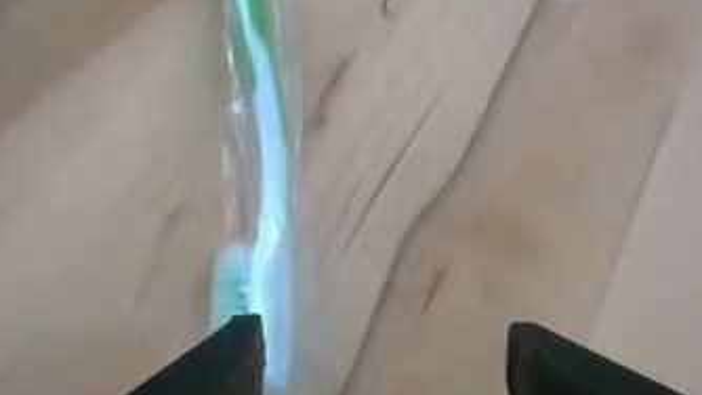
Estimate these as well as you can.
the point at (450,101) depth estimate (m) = 0.189
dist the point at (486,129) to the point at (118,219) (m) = 0.101
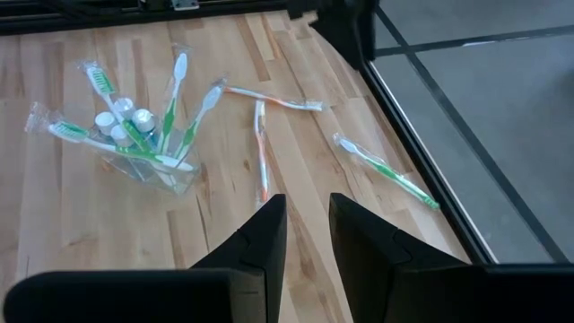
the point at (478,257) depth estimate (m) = 0.421
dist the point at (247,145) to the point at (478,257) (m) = 0.384
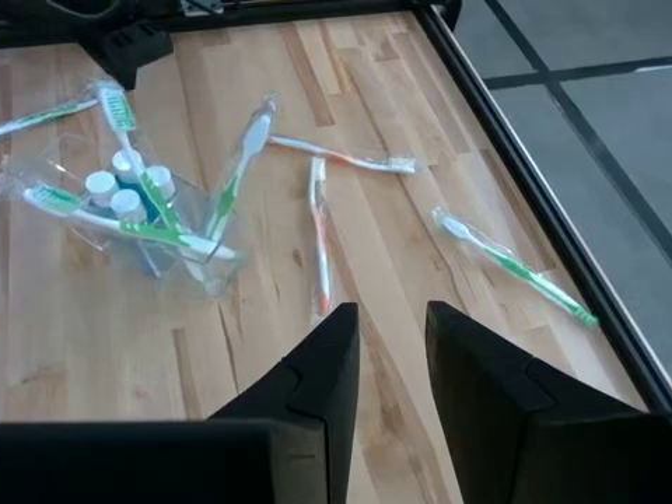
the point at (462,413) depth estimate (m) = 0.087
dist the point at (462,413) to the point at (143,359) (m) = 0.373
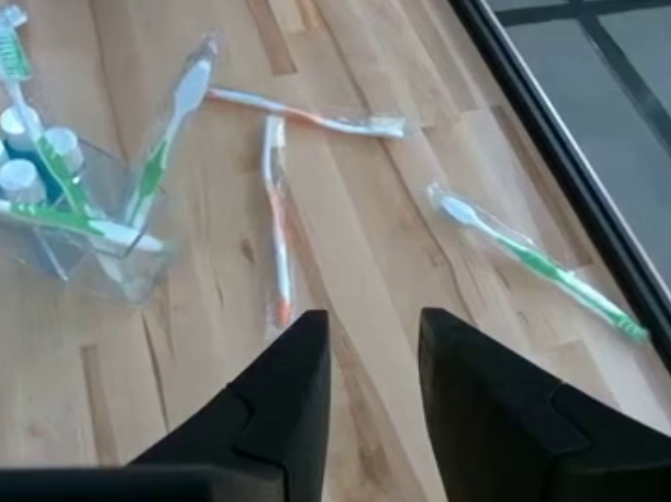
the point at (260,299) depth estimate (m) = 0.442
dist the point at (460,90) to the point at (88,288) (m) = 0.368
